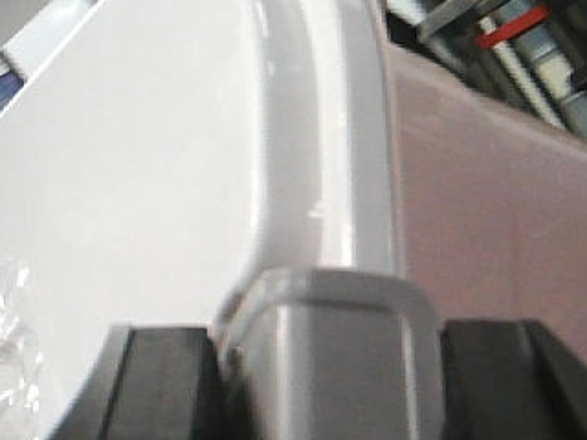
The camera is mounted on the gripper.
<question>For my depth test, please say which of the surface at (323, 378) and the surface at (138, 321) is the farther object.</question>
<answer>surface at (138, 321)</answer>
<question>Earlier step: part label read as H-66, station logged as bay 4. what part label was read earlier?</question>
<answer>The part label was read as H-66.</answer>
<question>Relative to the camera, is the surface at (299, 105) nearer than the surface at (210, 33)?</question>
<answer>Yes</answer>
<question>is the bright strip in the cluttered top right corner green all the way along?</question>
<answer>No, that strip is red, not green.</answer>
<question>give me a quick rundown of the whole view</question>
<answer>A large glossy white object with a rounded edge fills the left and middle, next to a pinkish-brown surface on the right. A grey and black gripper is at the bottom, with something clear and shiny at the left edge. The top right corner has a blurry, cluttered background with a red strip in it.</answer>
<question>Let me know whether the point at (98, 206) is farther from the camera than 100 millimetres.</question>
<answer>Yes</answer>
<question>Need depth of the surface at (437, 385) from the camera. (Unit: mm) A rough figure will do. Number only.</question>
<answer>99</answer>
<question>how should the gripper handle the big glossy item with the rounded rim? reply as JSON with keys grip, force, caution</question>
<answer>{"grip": "pinch the rounded rim between the fingers", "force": "light at first, increase only if it slips", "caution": "the smooth, shiny surface may slide, so lift slowly"}</answer>
